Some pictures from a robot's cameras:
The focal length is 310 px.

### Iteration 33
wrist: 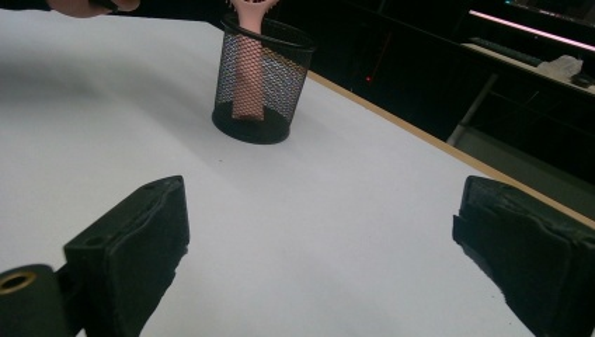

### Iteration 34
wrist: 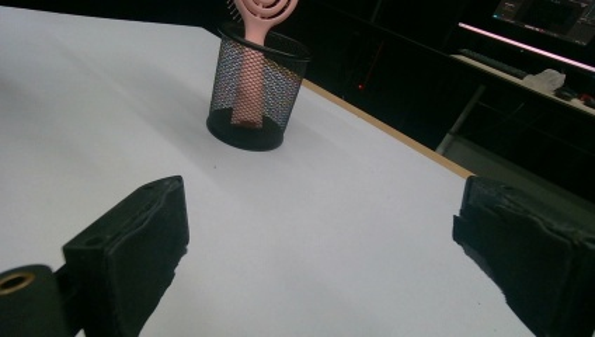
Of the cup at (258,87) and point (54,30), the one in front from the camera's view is the cup at (258,87).
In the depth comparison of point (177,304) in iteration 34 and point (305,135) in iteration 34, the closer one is point (177,304) in iteration 34.
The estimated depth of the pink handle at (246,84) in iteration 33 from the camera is 26.7 cm.
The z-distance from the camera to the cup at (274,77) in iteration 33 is 26.3 cm.
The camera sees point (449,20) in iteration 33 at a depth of 138.6 cm.
